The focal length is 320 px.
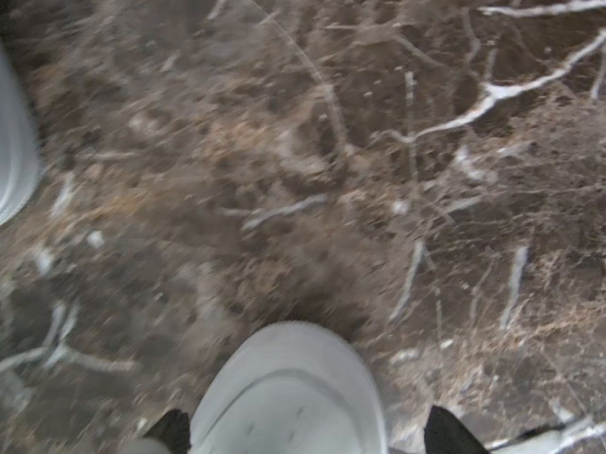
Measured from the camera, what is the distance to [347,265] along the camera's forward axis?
17.0 centimetres

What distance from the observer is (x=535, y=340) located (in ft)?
0.52

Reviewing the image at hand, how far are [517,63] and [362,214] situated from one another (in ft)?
0.39

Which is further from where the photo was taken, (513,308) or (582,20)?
(582,20)

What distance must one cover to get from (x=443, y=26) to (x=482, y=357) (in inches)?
6.74

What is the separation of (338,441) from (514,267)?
12.7cm

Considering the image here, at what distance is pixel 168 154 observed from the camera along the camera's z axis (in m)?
0.18

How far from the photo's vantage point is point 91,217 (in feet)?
0.59

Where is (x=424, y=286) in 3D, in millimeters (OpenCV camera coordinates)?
(64, 30, 166)

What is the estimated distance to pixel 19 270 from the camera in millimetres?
178

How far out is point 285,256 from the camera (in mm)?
172

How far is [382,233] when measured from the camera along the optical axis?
17.1cm

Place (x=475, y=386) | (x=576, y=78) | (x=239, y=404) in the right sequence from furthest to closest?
(x=576, y=78) > (x=475, y=386) > (x=239, y=404)

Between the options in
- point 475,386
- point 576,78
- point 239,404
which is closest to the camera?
point 239,404

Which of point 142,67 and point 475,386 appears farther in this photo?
point 142,67

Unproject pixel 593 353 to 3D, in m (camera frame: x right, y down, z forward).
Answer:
(0.147, 0.060, 0.157)

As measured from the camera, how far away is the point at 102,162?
18.5 cm

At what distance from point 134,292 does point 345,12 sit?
190 mm

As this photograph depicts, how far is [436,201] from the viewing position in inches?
6.78

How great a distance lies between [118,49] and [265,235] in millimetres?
138

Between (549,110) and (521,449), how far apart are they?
0.544ft

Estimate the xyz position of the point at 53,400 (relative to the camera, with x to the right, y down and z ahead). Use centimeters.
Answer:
(-13.4, 8.7, 16.7)
